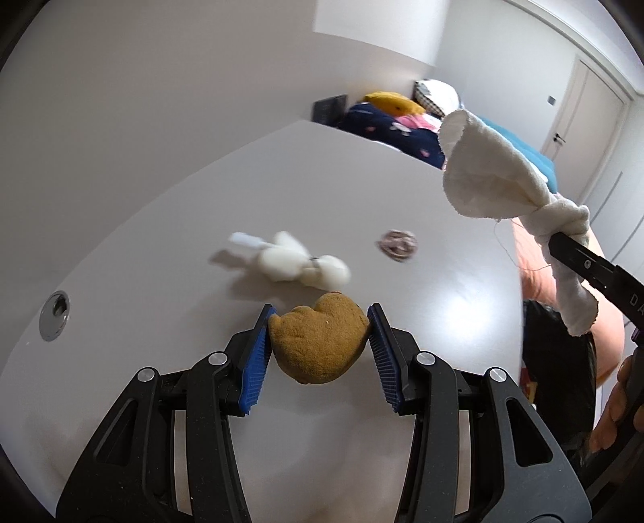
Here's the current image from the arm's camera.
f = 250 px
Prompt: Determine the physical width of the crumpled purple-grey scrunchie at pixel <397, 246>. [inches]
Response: Side to side, the width of the crumpled purple-grey scrunchie at pixel <397, 246> is about 1.6 in.

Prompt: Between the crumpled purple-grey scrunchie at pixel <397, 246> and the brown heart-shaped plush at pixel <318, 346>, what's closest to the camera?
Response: Of the crumpled purple-grey scrunchie at pixel <397, 246> and the brown heart-shaped plush at pixel <318, 346>, the camera is closer to the brown heart-shaped plush.

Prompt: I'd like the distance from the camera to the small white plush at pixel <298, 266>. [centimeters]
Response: The depth of the small white plush at pixel <298, 266> is 21.1 cm.

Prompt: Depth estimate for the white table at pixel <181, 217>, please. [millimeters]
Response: Along the camera's viewing axis, the white table at pixel <181, 217> is 266 mm out.

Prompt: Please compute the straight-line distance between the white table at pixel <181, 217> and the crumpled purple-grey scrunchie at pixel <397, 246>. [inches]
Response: Between the white table at pixel <181, 217> and the crumpled purple-grey scrunchie at pixel <397, 246>, the distance is 10.1 in.

